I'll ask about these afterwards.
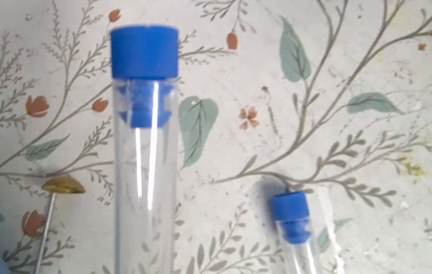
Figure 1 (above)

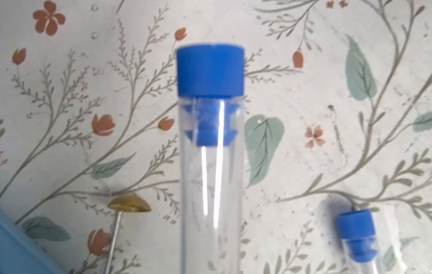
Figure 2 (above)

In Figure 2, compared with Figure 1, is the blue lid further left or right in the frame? right
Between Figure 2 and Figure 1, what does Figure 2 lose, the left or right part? right
